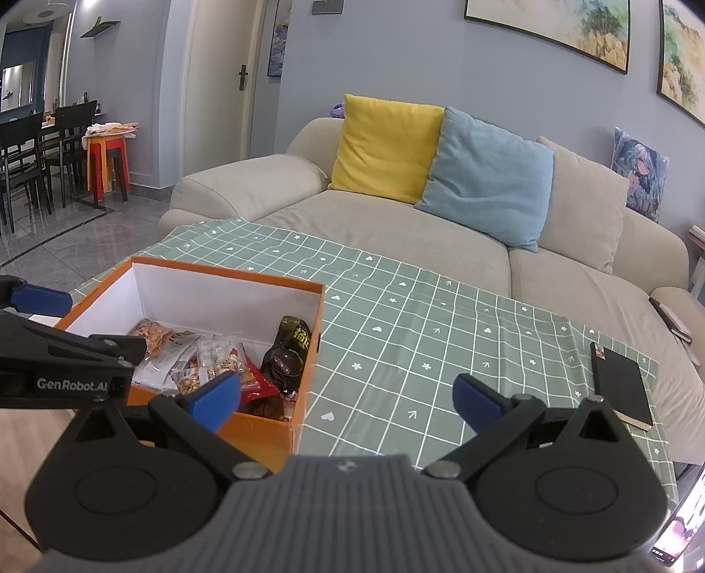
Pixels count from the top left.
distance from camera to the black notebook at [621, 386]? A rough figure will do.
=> Approximately 45 centimetres.
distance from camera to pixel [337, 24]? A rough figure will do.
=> Approximately 119 centimetres.
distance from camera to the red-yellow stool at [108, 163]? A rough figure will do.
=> Approximately 185 centimetres.
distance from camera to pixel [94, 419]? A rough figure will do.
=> Approximately 6 centimetres.
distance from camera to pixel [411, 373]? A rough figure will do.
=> Approximately 46 centimetres.
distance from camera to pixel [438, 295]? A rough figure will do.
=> Approximately 66 centimetres.
